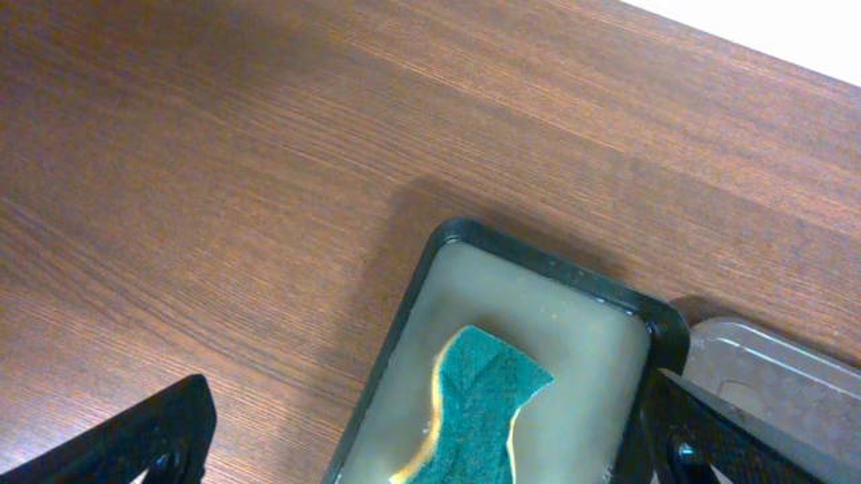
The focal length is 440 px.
* **the green sponge at (x=489, y=378) depth estimate (mm):** 284
* **fingertip-to-green sponge at (x=489, y=378) lateral offset (mm):** right: 38
